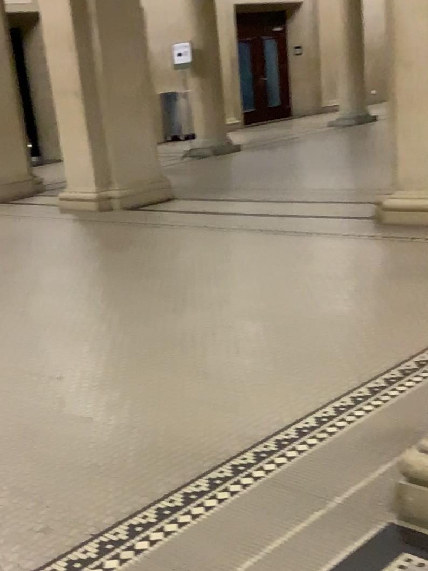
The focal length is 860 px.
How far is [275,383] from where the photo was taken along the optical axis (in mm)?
3771

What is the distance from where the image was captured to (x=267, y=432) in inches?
129

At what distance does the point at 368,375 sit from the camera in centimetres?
376

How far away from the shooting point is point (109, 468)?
3100 mm

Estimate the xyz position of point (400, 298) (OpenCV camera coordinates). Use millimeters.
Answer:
(1044, 78, 4820)

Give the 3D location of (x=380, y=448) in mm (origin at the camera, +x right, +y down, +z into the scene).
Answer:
(604, 590, 3076)

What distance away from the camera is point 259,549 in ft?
8.11

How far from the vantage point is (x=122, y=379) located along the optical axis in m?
4.01

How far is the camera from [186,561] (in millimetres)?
2439

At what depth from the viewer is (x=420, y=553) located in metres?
2.38

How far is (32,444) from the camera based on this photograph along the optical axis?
3381 millimetres
